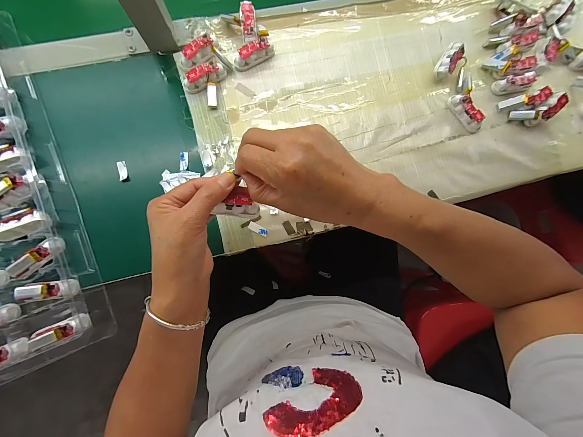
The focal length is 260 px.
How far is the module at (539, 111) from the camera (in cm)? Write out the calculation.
Opposite edges: (509, 121), (568, 97)
Real span ≈ 9.4 cm
Span in pixels = √((568 − 509)² + (121 − 97)²) = 64 px
Depth = focal length × real span ÷ span in pixels = 260 × 9.4 ÷ 64 = 38.2 cm
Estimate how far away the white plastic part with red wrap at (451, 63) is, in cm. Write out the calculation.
Opposite edges: (462, 43), (436, 78)
Real span ≈ 6.5 cm
Span in pixels = √((462 − 436)² + (78 − 43)²) = 44 px
Depth = focal length × real span ÷ span in pixels = 260 × 6.5 ÷ 44 = 38.4 cm
